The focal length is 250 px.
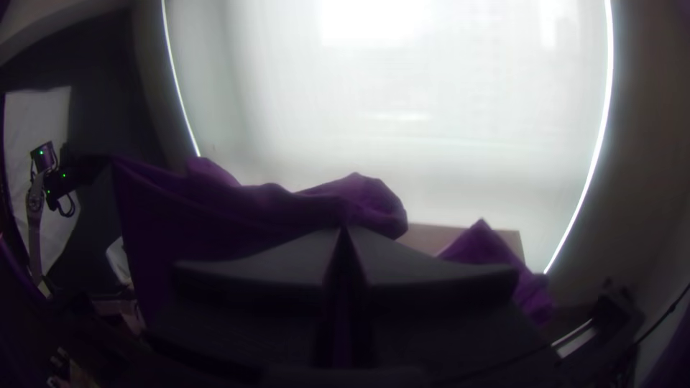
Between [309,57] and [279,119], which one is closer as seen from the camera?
[309,57]

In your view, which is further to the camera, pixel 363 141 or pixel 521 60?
pixel 363 141

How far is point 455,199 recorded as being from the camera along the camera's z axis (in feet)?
2.657

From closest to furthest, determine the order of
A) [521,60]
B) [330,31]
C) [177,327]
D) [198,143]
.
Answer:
[177,327]
[521,60]
[330,31]
[198,143]

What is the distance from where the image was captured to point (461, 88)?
63.8 cm

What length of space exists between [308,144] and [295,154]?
8.6 centimetres

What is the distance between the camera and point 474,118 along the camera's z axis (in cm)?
66.3

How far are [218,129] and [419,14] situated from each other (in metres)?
1.001

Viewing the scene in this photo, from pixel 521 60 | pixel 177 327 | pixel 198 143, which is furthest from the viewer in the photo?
pixel 198 143

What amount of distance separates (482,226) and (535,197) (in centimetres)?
38.3

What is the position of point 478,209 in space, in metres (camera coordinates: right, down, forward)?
(0.479, 0.162, 0.792)

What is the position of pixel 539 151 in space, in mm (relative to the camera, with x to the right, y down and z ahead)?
(624, -41, 614)

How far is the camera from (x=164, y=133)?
4.399ft

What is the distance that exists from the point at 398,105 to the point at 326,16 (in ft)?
1.202

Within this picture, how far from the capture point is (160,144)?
56.96 inches

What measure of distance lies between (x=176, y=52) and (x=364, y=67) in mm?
1015

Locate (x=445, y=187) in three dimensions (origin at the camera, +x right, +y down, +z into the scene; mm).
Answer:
(345, 80, 806)

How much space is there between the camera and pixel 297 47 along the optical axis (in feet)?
2.474

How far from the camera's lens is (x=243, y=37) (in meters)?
0.803

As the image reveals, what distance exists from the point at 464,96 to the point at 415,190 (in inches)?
14.67

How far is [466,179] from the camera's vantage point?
76.2cm

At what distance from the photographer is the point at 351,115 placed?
2.660ft
